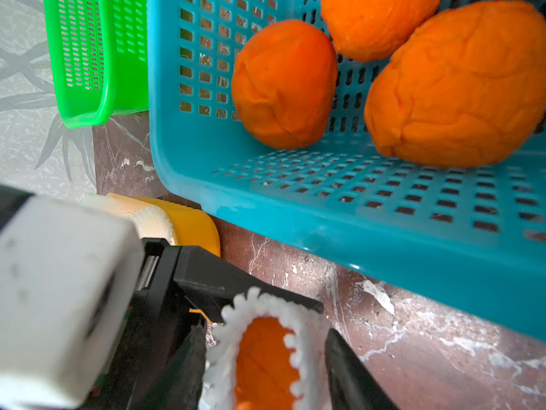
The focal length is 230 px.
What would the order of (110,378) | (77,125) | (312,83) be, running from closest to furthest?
(110,378)
(312,83)
(77,125)

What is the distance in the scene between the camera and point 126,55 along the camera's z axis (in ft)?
0.788

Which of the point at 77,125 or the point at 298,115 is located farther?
the point at 77,125

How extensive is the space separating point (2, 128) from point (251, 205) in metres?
0.741

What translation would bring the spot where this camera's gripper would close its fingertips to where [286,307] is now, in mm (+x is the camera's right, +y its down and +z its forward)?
(9, -11, 2)

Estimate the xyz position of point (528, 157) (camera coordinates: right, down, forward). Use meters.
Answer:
(0.128, -0.022, 0.122)

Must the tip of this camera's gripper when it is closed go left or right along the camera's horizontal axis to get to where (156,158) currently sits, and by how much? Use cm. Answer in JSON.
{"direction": "left", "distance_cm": 7.7}

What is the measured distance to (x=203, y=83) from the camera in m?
0.164

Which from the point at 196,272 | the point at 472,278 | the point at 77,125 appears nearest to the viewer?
the point at 472,278

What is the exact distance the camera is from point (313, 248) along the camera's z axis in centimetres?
8.7

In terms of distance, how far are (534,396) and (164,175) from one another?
0.245 meters

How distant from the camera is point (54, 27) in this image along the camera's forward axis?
348 millimetres

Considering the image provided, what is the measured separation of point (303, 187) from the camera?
0.111 metres

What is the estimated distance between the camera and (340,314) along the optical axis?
0.196 metres

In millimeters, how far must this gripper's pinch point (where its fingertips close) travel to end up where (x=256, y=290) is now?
18

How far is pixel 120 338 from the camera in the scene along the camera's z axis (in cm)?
9.4

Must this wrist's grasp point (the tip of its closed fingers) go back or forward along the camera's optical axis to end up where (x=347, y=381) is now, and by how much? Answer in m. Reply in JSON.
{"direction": "back", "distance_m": 0.024}

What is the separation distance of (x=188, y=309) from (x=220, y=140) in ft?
0.370

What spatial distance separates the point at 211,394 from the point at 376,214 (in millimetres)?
86

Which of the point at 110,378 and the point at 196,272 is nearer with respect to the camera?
the point at 110,378

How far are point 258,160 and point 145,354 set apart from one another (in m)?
0.124

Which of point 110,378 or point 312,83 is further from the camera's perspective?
point 312,83

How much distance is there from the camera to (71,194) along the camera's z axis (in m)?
0.605

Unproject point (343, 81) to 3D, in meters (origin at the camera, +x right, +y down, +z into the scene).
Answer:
(0.052, -0.085, 0.174)

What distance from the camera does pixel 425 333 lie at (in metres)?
0.160

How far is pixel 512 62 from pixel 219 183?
0.124 m

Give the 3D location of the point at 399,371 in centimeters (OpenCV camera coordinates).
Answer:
(9.2, 11.3, 17.2)
